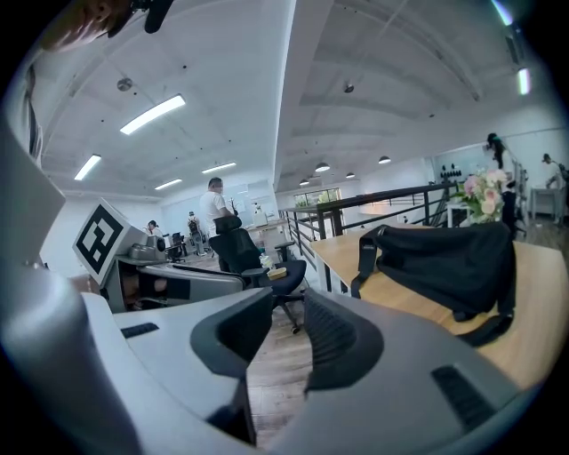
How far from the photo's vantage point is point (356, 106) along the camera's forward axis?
2930 mm

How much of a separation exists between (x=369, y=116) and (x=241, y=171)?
5.241m

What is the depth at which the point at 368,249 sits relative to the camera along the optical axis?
457 mm

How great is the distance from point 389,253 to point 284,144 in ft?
7.764

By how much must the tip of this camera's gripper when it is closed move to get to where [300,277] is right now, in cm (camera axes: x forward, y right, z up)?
(97.8, 12.5, -40.3)

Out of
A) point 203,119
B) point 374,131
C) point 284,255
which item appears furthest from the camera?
point 374,131

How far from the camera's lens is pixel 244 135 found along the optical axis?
3.707 m

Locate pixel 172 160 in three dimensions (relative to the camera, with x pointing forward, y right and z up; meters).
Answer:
(3.712, -4.063, 2.282)

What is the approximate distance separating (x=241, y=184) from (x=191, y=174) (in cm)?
215.5

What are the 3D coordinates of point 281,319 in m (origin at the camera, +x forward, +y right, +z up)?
(1.147, -0.045, -0.934)

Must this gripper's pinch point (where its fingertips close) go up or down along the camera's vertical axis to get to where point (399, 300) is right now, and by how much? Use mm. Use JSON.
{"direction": "down", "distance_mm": 148}

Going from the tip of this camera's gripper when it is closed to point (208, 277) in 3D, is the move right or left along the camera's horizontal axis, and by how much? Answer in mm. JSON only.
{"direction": "left", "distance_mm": 70}

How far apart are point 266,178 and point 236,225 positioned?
4247mm

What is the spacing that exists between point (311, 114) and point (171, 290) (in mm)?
4693

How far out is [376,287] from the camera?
342 mm

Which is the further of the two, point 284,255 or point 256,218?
point 256,218

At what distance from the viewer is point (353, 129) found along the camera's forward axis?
4.145 metres

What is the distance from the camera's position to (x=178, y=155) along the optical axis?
3613 mm

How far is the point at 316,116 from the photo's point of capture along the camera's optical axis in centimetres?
342.4

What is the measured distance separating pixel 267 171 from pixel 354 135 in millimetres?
3887

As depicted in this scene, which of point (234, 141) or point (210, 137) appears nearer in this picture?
point (210, 137)

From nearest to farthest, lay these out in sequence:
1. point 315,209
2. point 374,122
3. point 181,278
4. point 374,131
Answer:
point 181,278, point 315,209, point 374,122, point 374,131

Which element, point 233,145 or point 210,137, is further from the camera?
point 233,145

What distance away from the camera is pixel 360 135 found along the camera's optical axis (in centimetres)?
455.6

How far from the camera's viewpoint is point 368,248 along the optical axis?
0.458m

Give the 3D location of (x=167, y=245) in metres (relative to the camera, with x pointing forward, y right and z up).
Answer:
(2.613, -2.869, -0.532)

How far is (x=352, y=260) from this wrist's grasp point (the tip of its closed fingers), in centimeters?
56.8
